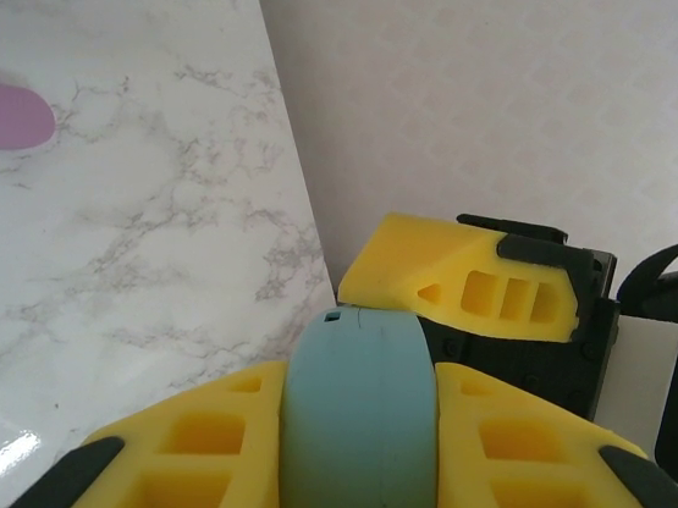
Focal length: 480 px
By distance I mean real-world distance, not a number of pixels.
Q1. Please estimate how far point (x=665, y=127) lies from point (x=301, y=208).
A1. ~0.474 m

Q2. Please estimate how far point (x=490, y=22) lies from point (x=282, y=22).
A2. ~0.302 m

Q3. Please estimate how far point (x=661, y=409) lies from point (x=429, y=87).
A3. ~0.589 m

